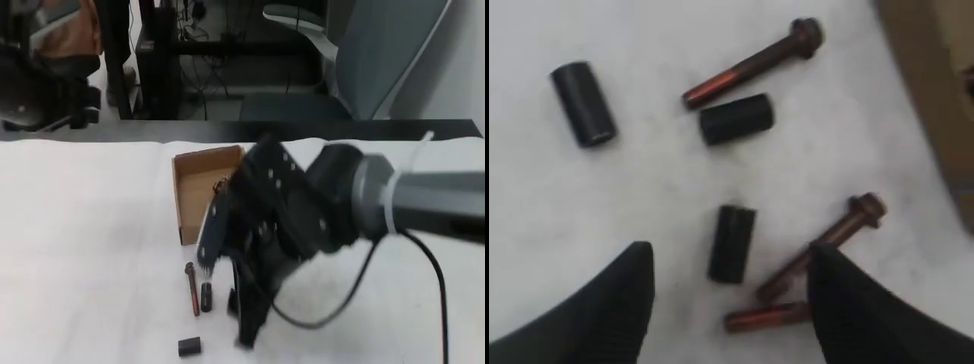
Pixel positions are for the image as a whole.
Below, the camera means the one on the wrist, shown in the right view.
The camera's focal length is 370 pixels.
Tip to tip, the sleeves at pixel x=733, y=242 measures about 0.04 metres.
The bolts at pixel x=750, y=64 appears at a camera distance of 0.18 metres.
